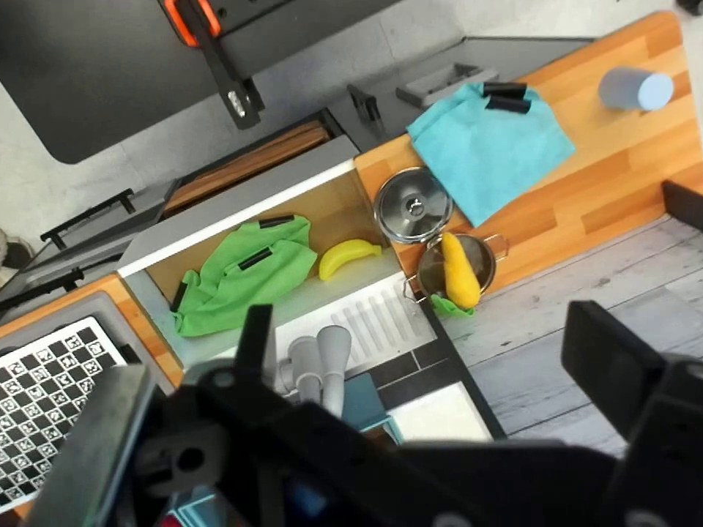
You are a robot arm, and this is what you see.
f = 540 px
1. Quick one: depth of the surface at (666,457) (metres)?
0.09 m.
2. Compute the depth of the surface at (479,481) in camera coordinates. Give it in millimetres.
89 mm.
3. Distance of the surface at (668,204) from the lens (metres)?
0.67 m.
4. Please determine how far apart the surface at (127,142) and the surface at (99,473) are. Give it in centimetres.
119 cm.
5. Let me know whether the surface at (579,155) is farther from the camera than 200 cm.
No.
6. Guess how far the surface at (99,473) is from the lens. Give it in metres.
0.08 m.
